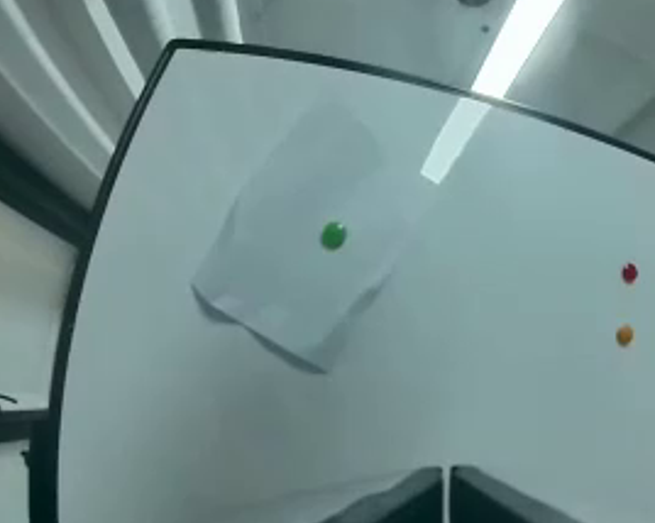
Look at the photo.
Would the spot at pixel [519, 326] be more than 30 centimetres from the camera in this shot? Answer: yes
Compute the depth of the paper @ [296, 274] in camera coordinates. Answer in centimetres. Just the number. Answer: 47.7
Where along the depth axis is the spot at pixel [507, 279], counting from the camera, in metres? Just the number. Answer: 0.472
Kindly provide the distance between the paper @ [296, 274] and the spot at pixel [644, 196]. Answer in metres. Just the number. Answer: 0.637
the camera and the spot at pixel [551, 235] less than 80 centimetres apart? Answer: yes
